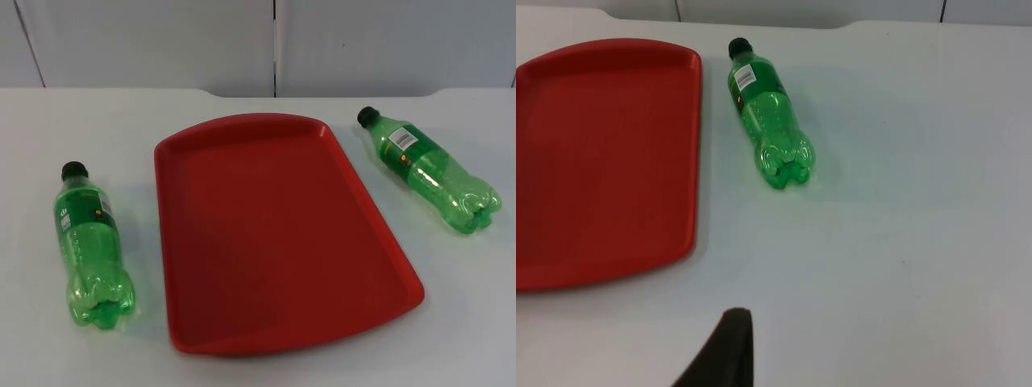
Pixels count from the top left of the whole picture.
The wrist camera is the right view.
Query: Compare the depth of point (681, 287) and the tray at (595, 152); which is closer to the camera?
Result: point (681, 287)
Query: Point (658, 191) closer than point (840, 265)?
Result: No
Query: point (659, 227) vs point (733, 366), which is further away
Result: point (659, 227)
Query: Estimate the camera's range to point (544, 195). (Unit: inches)
Result: 20.9
Query: Camera distance of point (675, 265), in inches?
Result: 18.3
